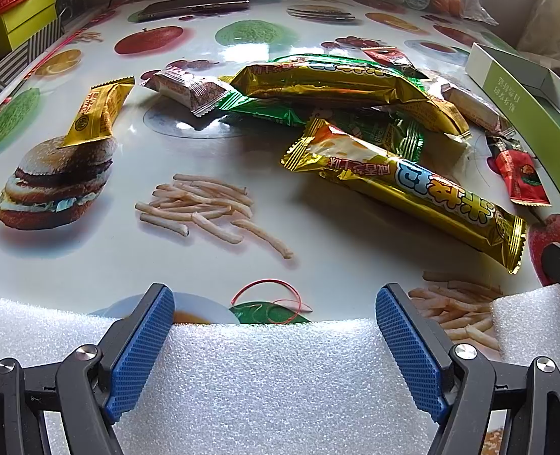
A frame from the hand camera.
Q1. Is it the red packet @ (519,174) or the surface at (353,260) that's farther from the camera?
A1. The farther one is the red packet @ (519,174).

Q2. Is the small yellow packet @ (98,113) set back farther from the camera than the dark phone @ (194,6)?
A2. no

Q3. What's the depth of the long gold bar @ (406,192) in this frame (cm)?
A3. Roughly 13.7 cm.

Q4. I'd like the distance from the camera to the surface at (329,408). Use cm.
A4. It's about 9.8 cm away.

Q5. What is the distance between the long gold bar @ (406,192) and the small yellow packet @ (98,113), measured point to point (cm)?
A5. Estimated: 18.8 cm.

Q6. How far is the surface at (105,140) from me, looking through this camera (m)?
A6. Maybe 0.179 m.

